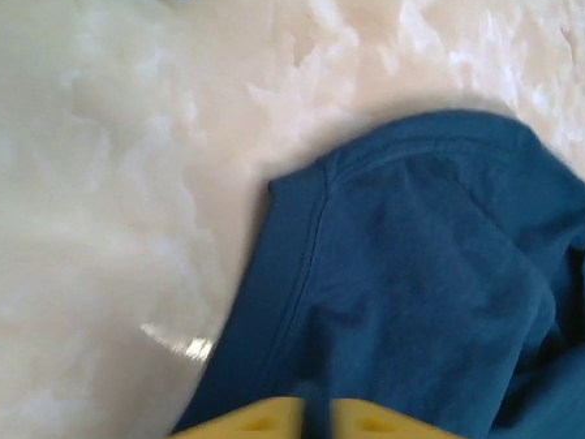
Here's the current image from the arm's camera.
Q1. Report the depth value at the surface at column 503, row 371. Use cm.
A1. 20.6cm

Q2. For the log: distance between the surface at column 68, row 189 and the surface at column 106, row 244? Use cm.
A2. 1.8cm

Q3. Locate a navy cloth and estimate the distance from the camera (cm).
A3. column 426, row 272, 20.7cm

